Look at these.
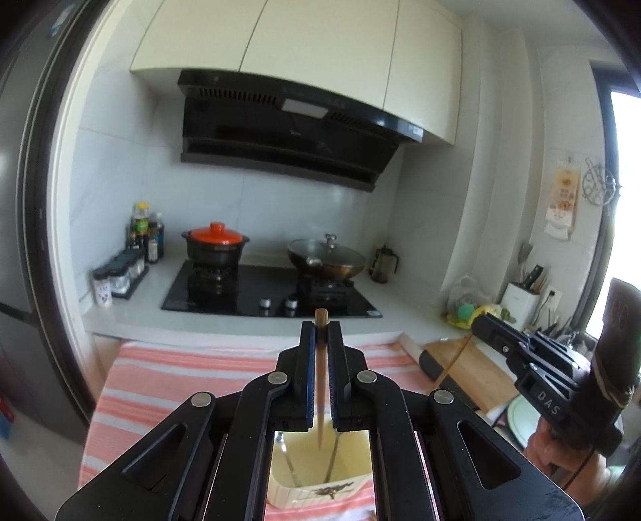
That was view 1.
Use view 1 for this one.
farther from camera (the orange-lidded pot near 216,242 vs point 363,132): Point 363,132
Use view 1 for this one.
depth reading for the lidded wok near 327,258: 855 millimeters
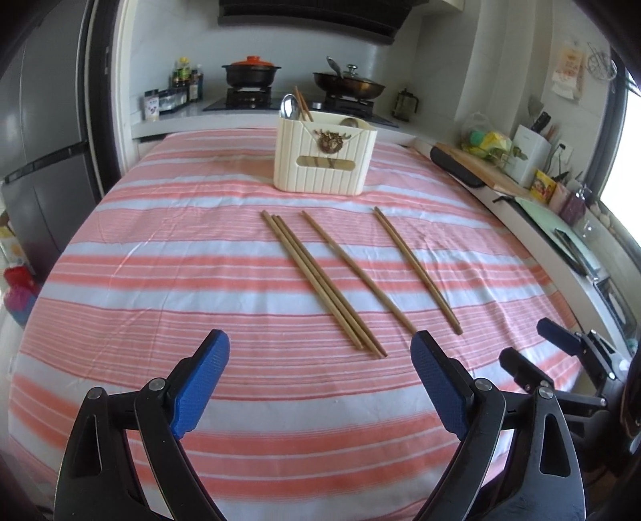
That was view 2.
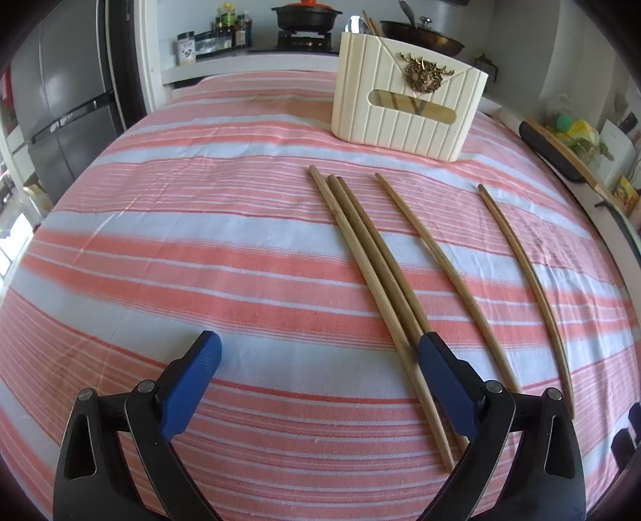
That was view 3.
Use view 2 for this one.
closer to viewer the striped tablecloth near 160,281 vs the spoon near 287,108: The striped tablecloth
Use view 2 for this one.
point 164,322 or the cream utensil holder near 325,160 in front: Point 164,322
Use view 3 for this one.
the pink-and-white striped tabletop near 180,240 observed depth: 146 millimeters
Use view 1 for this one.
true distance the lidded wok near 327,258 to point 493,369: 682 millimeters
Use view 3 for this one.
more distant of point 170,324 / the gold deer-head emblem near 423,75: The gold deer-head emblem near 423,75
